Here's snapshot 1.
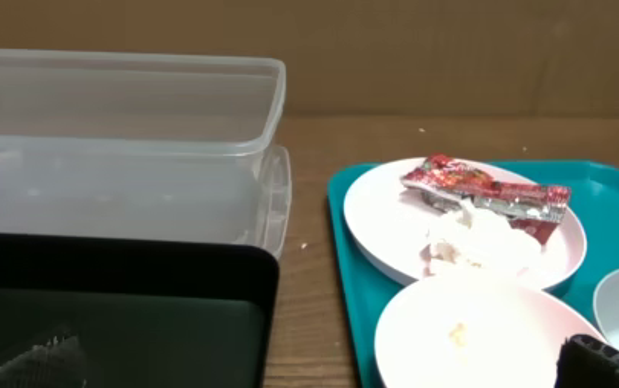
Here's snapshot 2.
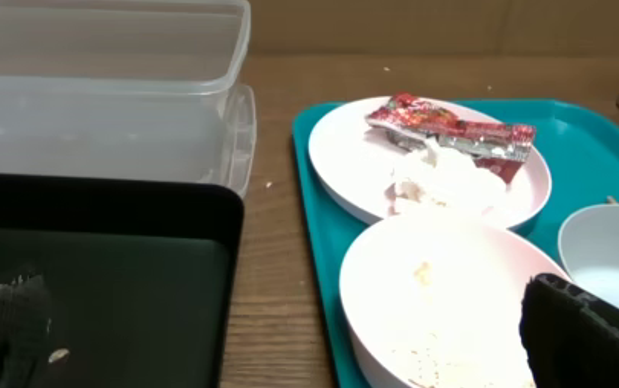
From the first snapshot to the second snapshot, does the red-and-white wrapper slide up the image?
yes
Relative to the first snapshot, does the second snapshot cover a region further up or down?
down
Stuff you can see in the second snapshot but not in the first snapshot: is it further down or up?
down
